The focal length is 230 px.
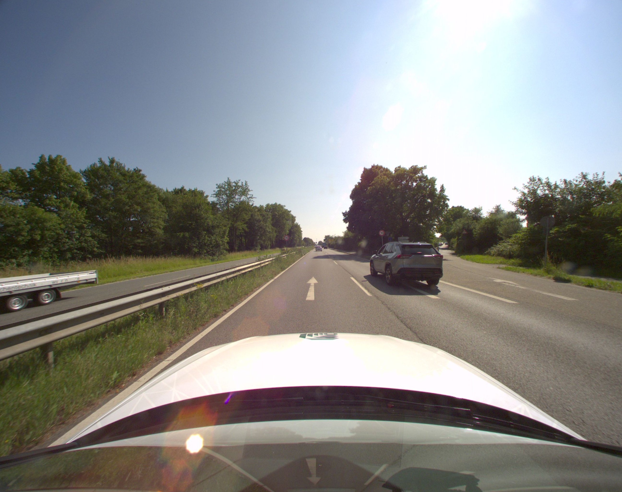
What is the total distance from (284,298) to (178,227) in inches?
1096

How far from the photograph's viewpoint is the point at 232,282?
7570 mm

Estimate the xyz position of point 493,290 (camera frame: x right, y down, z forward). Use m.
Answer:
(6.06, 1.54, 7.90)

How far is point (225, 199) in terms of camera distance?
42866 millimetres

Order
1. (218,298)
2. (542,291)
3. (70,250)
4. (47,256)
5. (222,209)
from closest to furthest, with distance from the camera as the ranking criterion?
(218,298) → (542,291) → (47,256) → (70,250) → (222,209)

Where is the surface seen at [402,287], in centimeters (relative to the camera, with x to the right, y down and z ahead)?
(294, 142, 783)

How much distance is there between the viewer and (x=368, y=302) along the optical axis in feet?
20.6

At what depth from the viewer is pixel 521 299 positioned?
22.0 ft

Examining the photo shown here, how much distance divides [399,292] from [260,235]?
53.3m

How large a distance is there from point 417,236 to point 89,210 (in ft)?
133

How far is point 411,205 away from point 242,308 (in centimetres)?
3154

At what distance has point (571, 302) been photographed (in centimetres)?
631

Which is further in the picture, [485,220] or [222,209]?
[222,209]

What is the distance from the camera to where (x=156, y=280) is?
13668 mm

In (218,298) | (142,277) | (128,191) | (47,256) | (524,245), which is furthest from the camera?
(128,191)

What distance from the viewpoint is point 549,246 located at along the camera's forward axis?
17234 mm

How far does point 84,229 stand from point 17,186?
18.6ft

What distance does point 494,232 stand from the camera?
107 feet

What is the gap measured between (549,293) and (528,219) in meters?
14.3

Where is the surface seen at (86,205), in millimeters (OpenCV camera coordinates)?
(-26551, -4472, 27039)

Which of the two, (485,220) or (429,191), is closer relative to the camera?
(429,191)

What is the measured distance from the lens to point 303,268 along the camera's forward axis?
1634cm

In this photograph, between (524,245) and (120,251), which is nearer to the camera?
(524,245)
